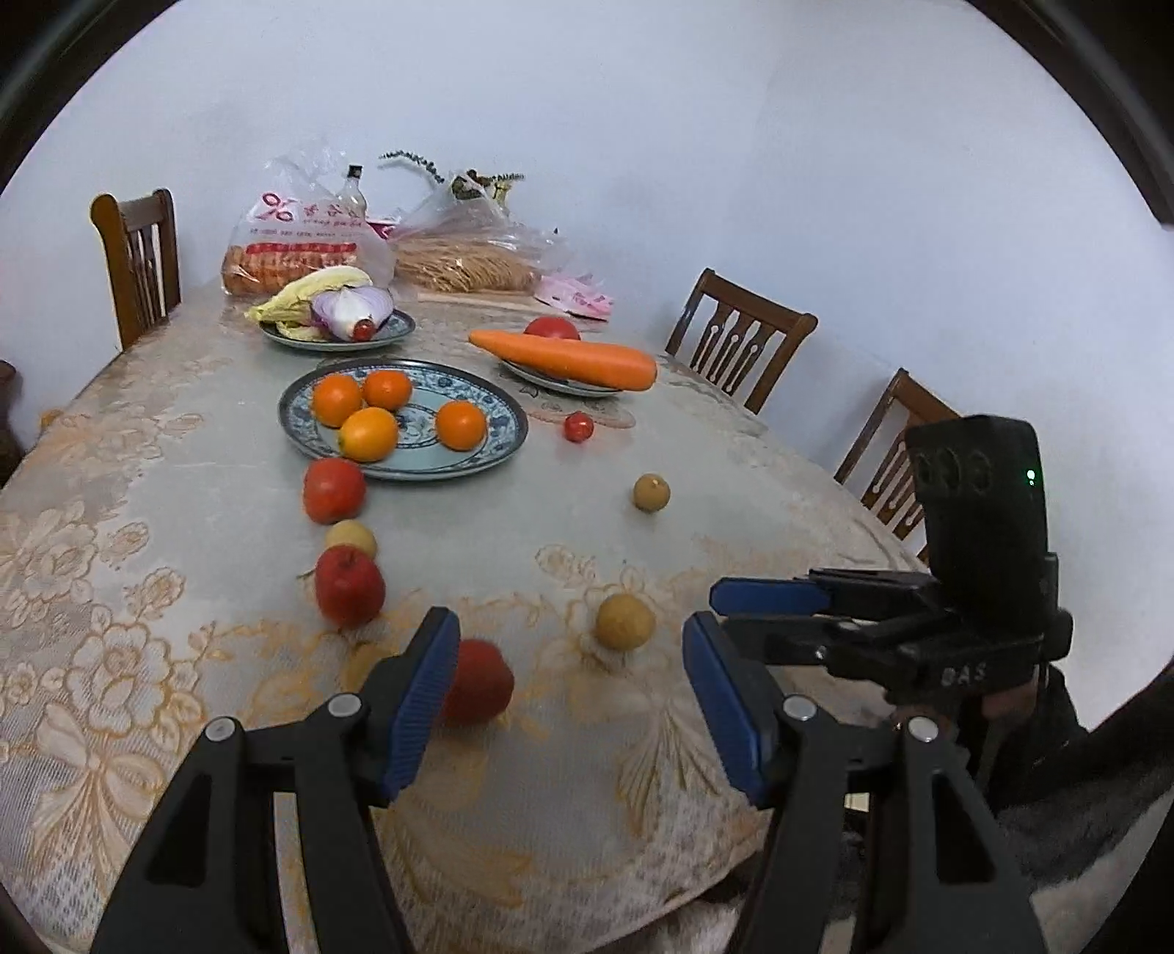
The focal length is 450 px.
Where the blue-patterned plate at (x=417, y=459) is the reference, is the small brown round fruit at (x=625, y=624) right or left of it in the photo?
right
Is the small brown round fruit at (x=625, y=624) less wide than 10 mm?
no
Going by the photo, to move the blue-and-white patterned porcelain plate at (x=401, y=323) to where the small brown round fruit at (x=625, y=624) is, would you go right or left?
right
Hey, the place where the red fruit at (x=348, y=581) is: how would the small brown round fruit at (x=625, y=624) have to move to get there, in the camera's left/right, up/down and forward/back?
left by 106 mm / up by 22 mm / back by 32 mm
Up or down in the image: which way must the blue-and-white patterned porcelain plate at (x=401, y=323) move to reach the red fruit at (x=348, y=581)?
down
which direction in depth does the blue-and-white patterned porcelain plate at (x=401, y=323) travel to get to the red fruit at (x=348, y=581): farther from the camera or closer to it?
closer
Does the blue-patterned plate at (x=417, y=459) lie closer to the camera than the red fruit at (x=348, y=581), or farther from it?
farther
